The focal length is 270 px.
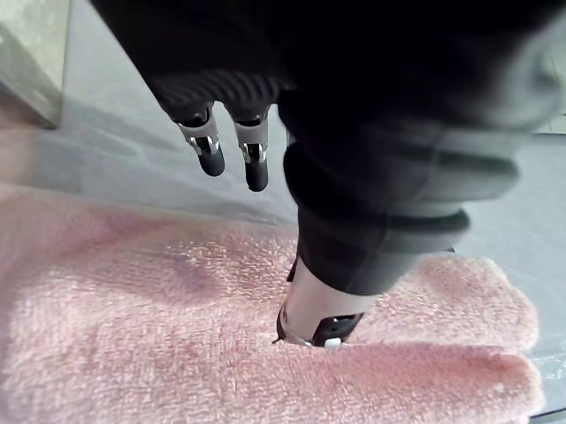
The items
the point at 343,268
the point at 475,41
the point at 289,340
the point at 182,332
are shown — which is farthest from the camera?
the point at 182,332

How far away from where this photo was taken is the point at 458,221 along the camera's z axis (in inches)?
2.54

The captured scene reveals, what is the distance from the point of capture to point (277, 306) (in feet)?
0.482

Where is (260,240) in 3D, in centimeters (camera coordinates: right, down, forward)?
(-1.7, 1.1, 15.0)

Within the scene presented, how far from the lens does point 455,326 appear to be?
14.4 cm

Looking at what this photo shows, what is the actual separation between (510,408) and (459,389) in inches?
1.09

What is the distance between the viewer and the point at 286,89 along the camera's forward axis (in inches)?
2.45

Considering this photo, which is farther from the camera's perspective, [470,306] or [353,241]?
[470,306]

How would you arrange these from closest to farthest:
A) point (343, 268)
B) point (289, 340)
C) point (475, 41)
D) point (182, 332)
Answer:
point (475, 41) < point (343, 268) < point (289, 340) < point (182, 332)

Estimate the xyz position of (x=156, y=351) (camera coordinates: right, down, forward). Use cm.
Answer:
(-6.5, 6.3, 13.2)

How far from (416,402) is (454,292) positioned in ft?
0.195

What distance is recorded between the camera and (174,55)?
0.069 m

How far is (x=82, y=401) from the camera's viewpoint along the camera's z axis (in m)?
0.121

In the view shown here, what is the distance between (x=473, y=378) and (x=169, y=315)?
0.158 metres

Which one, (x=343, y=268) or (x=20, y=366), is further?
(x=20, y=366)

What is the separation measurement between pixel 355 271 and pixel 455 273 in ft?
0.382

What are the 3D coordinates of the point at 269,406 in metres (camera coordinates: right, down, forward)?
(-0.010, 0.089, 0.130)

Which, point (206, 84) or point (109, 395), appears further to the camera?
point (109, 395)

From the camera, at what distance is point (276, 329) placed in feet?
0.470

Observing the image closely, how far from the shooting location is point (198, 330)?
0.139 metres

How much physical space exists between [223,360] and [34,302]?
0.090 m

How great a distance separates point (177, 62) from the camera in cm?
7.2

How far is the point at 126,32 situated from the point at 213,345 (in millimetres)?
131
